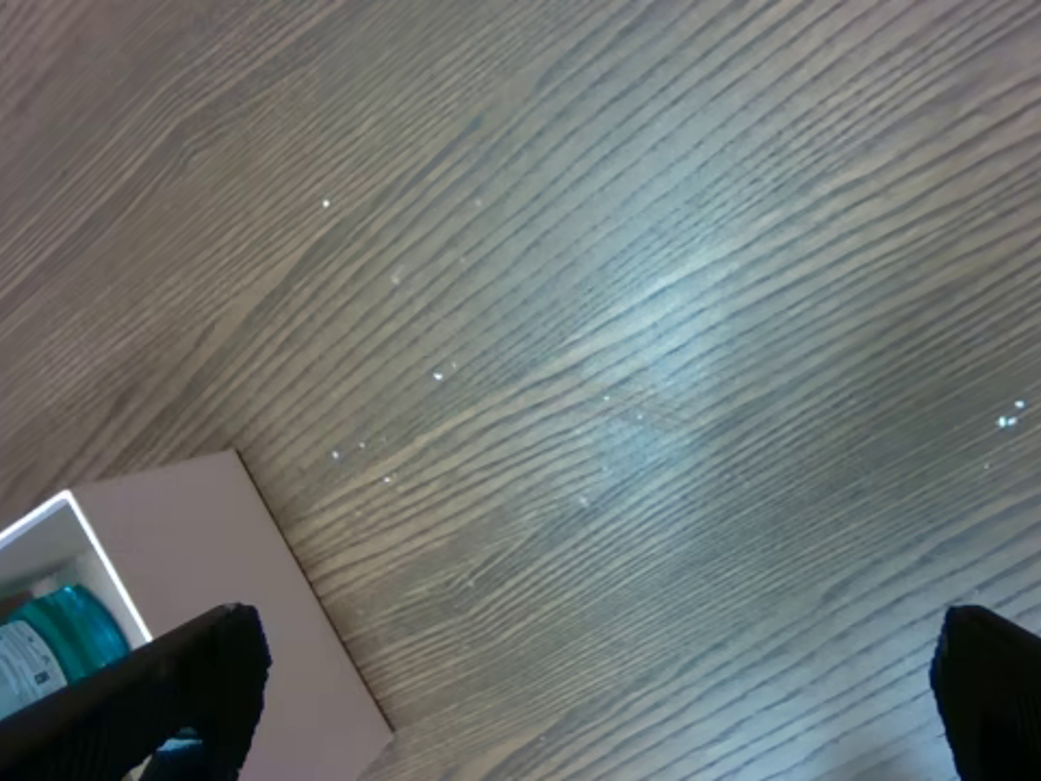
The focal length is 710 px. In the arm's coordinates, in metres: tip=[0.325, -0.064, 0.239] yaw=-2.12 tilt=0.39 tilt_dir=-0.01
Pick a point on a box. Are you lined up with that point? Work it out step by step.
Box: pixel (165, 539)
Where the gripper would land: (700, 412)
Error right in the image ≈ -0.242 m
Error up in the image ≈ -0.058 m
Image right, in the arm's axes = (cos(yaw), sin(yaw)) = (cos(-2.12), sin(-2.12)) = (-0.522, -0.853)
Image up, in the arm's axes = (-sin(yaw), cos(yaw)) = (0.853, -0.522)
Move = error right × image right + error up × image up = -0.242 × (-0.522, -0.853) + (-0.058) × (0.853, -0.522) = (0.077, 0.237) m
Target = tip + move = (0.325, -0.064) + (0.077, 0.237) = (0.402, 0.173) m
Length of the move = √(0.077² + 0.237²) = 0.249 m
Lined up (within 0.02 m)? 0.249 ≥ 0.02, so no
